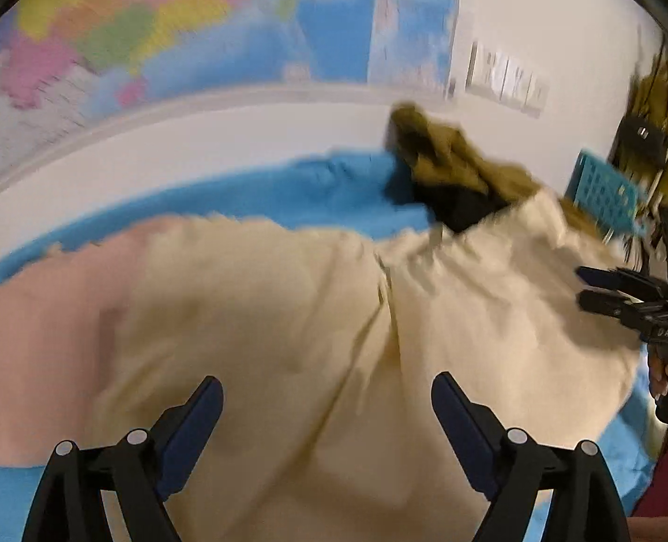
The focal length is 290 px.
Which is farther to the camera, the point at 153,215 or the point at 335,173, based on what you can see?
the point at 335,173

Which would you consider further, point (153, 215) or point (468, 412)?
point (153, 215)

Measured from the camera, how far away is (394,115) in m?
0.351

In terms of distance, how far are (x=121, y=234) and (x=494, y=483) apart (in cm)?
32.6

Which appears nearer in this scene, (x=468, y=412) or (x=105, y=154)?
(x=468, y=412)

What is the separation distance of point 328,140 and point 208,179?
0.517 feet

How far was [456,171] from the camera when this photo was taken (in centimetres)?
33.8

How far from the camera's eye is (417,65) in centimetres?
30.8

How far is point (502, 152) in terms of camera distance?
1.536 feet

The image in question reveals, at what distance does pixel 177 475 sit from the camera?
2.33 inches

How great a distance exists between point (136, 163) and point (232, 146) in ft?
0.388

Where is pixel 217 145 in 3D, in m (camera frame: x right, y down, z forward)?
(-0.133, -0.150, 0.296)

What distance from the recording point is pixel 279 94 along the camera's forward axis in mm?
285

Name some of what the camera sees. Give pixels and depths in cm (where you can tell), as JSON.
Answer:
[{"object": "olive garment", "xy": [456, 160], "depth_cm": 34.6}, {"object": "pink garment", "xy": [39, 334]}, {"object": "large cream garment", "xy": [325, 334]}, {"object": "teal rack", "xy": [606, 189]}, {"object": "blue table cover", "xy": [250, 198], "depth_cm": 33.8}, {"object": "map", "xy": [137, 39]}]

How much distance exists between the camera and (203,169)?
30.6 centimetres

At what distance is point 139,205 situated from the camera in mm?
281

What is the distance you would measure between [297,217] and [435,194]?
0.184 metres

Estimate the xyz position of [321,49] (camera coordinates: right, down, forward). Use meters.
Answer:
(-0.012, -0.258, 0.261)
